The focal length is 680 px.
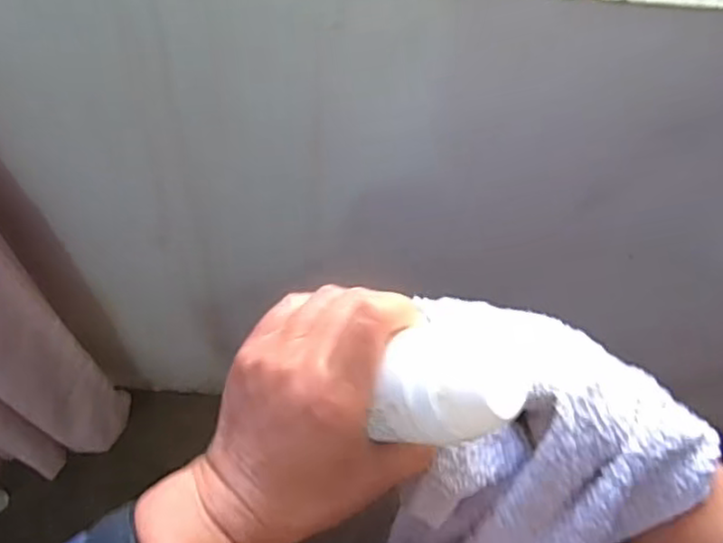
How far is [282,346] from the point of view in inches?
11.69

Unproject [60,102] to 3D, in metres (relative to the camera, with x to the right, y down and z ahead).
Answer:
(-0.256, -0.143, 0.549)

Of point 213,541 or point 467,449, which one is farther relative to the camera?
point 467,449

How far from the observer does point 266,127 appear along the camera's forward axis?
562 mm

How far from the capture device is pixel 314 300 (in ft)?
1.02

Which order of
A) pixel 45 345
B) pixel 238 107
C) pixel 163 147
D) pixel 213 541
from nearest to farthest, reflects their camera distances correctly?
pixel 213 541 < pixel 238 107 < pixel 163 147 < pixel 45 345

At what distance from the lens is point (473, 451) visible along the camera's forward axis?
1.034 ft

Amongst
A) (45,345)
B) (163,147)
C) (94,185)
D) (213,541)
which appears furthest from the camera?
(45,345)

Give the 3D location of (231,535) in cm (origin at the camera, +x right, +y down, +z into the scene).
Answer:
(-5.4, 10.8, 28.3)

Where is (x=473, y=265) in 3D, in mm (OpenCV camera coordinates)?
(115, -7, 723)

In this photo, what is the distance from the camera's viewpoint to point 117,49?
1.570ft

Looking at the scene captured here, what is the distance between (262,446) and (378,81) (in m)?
0.31

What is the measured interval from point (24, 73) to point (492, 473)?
45.6cm

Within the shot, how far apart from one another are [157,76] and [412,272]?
33.9 cm

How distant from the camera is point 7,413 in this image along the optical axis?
802 mm

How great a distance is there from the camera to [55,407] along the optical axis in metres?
0.88

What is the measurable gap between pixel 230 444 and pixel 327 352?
0.206 feet

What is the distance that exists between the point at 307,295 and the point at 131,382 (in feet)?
2.61

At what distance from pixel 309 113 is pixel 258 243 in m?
0.20

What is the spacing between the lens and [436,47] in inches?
17.99

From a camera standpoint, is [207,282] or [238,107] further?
[207,282]

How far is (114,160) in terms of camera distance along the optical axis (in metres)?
0.62

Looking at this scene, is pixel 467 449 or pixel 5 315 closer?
pixel 467 449
